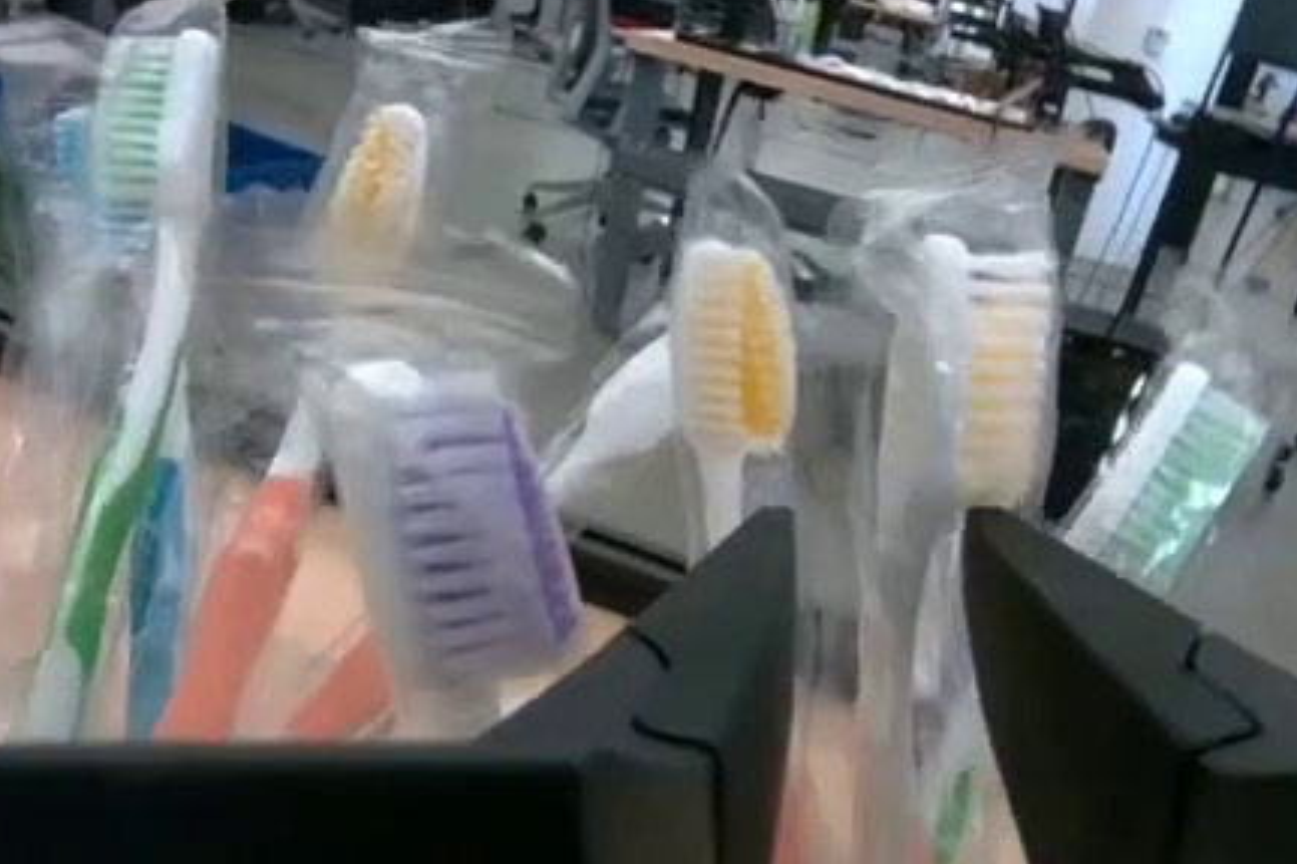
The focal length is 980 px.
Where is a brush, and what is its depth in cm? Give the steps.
Location: (735, 389)
Opposite edges: (674, 395), (794, 389)
Apparent size = √((794 − 674)² + (395 − 389)²) = 120 px
True size ≈ 1.7 cm
Depth = focal length × true size / apparent size = 980 × 1.7 / 120 = 13.9 cm
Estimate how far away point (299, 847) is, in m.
0.035
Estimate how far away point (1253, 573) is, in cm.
233.2
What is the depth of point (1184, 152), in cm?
272.2
